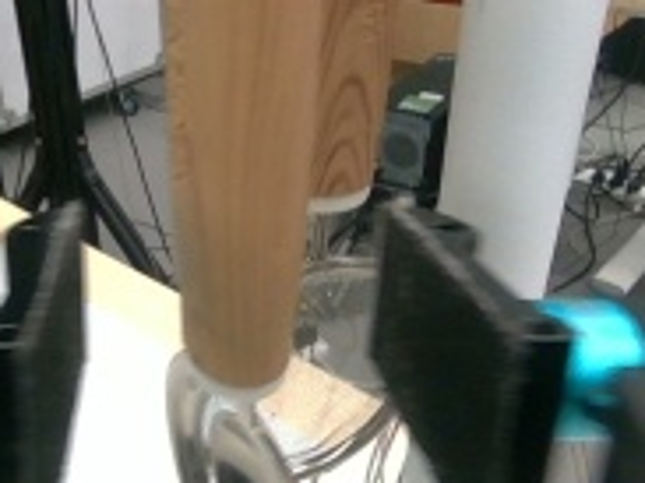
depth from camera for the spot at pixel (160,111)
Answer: It's about 8.6 feet away.
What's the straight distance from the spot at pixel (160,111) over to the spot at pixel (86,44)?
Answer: ~1.2 feet
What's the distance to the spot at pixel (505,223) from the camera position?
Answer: Maybe 0.4 feet.
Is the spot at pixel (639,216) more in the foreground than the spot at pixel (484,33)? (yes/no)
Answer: no
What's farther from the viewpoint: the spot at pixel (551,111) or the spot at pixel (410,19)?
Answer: The farther one is the spot at pixel (410,19).
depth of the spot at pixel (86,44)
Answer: Its depth is about 7.7 feet.
